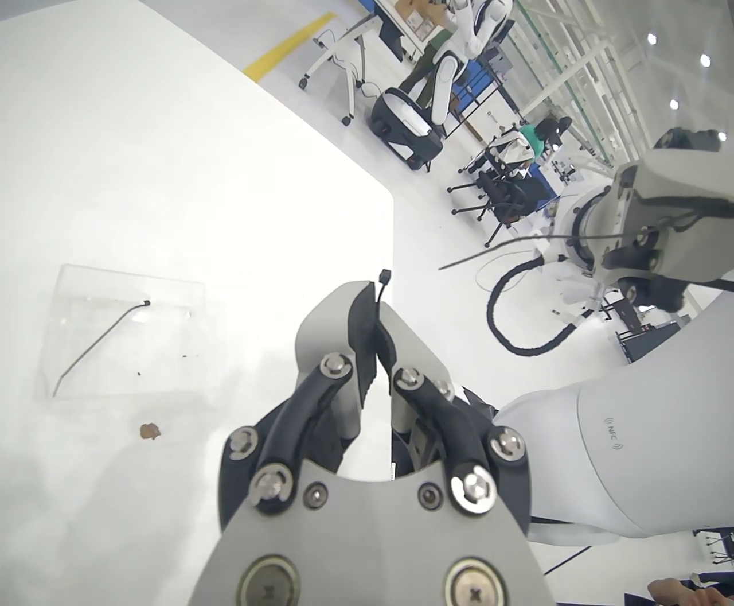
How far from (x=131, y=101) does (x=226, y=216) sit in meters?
0.177

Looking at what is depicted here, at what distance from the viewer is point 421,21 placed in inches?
69.92

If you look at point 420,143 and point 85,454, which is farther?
point 420,143

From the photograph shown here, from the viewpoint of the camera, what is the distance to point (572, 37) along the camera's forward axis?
3.971 metres

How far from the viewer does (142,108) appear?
308mm

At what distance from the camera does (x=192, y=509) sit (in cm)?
19.4

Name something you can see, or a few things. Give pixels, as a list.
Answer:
- clear plastic sheet (161, 349)
- spare zip tie (111, 328)

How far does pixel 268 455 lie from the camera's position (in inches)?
2.54

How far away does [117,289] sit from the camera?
0.223 metres

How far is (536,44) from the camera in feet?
13.778

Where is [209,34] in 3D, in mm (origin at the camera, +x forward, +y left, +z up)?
(1631, 1060, 1744)

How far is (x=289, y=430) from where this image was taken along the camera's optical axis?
2.72 inches

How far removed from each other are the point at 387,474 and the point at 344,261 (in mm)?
300

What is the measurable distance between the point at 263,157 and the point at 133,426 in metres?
0.386

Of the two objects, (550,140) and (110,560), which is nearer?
(110,560)

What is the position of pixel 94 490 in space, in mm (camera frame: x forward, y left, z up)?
(165, 184, -124)

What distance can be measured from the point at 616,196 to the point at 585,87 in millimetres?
6590

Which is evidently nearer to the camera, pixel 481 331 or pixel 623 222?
pixel 623 222
